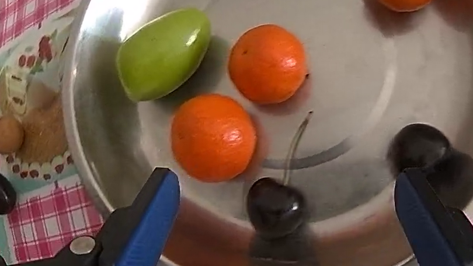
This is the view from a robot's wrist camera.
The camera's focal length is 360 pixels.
1. Suppose each object is pasted where the other one was. Is the green fruit at <164, 51> now to the right or left of the dark fruit at <274, 204>?
A. left
B. right
B. right
2. Tracing a straight line with your finger from the dark fruit at <274, 204> toward the green fruit at <164, 51>, do you move left or right?
A. left
B. right
A. left
3. Sweeping upward from the bottom border of the picture, would the green fruit at <164, 51> be reached before the dark fruit at <274, 204>?
A. yes
B. no
B. no
